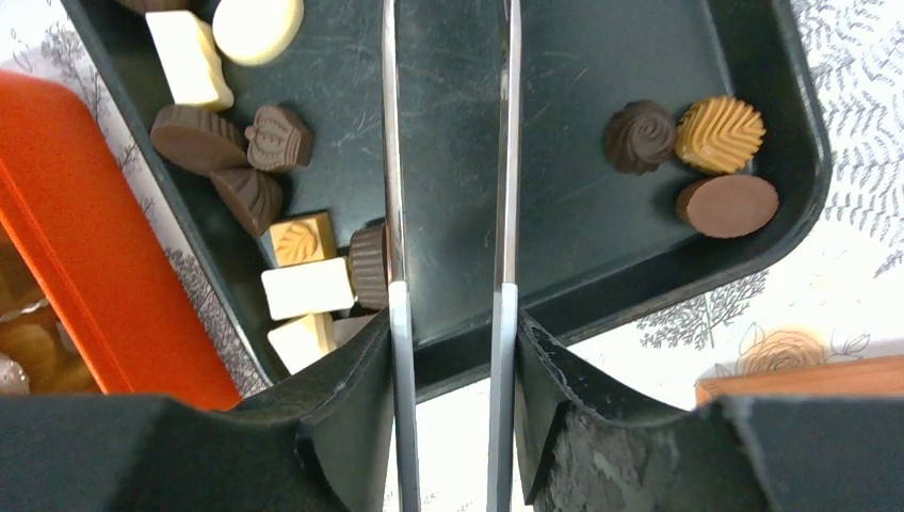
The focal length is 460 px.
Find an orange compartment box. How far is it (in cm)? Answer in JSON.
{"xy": [74, 221], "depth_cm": 16.9}
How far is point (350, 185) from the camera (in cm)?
20.0
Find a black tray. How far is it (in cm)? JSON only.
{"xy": [613, 261], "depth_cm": 20.3}
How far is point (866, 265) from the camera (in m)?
0.20
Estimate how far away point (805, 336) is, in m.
0.21
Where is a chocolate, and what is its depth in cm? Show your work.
Pixel: (639, 139)
Edge pixels: (617, 112), (662, 162)
Size in the image = sqrt((662 - 617)^2 + (162 - 112)^2) = 67 px
Actual size: about 2.7 cm
Distance from the camera = focal length * actual size / size in the image = 460 * 2.7 / 67 = 18.5 cm
